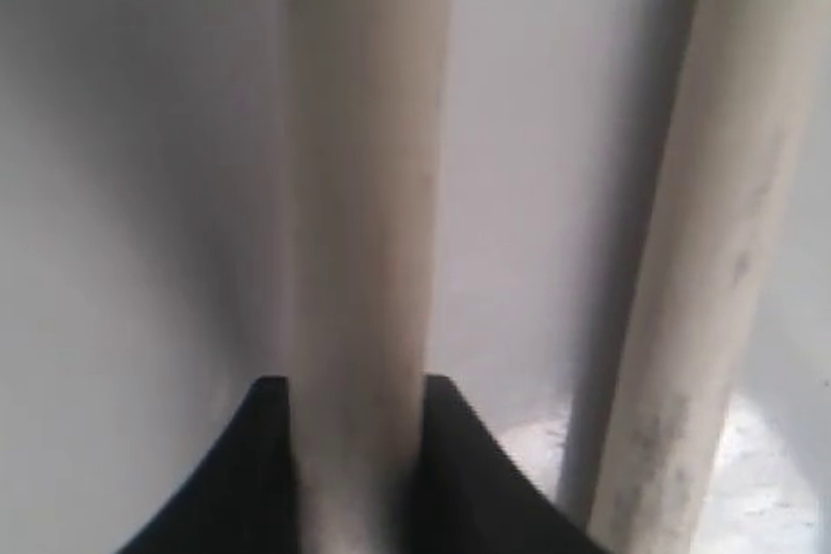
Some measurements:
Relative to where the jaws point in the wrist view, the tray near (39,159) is 3.9 cm up.
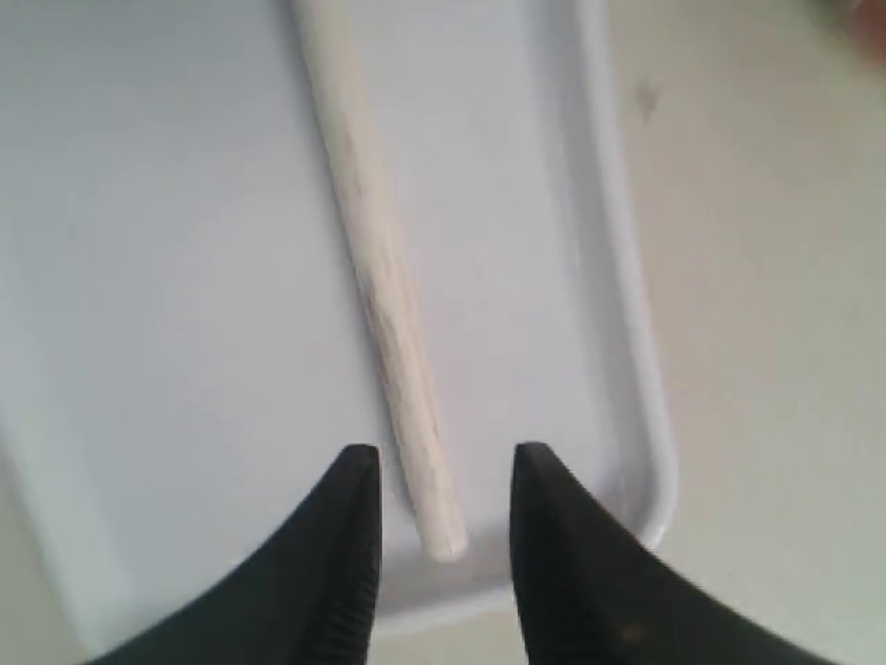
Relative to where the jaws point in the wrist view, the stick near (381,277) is 1.0 cm up.
